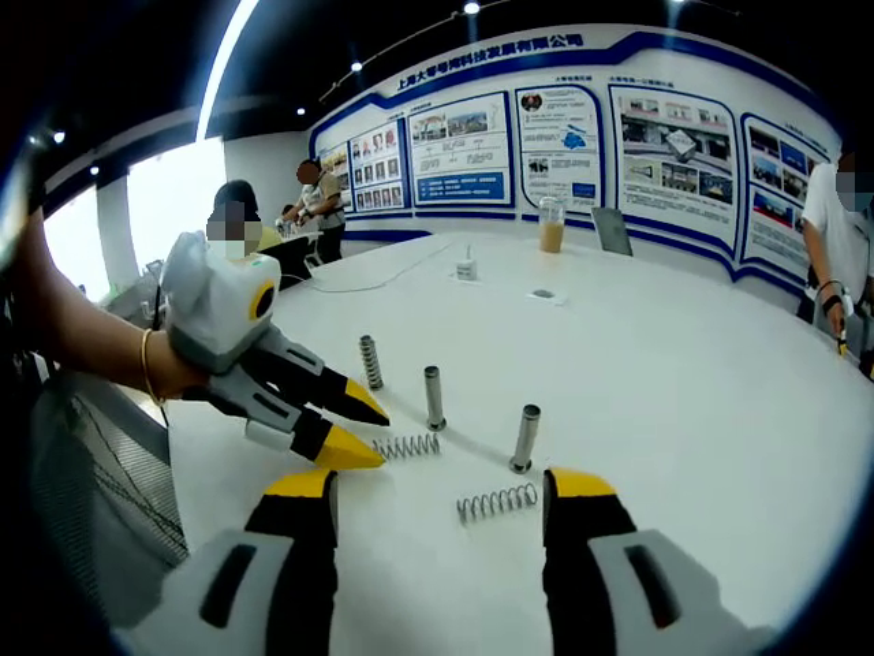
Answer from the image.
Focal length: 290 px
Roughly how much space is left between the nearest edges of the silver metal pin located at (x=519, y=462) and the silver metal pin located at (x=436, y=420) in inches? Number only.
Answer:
2.6
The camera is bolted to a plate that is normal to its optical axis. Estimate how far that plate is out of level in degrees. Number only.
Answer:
64
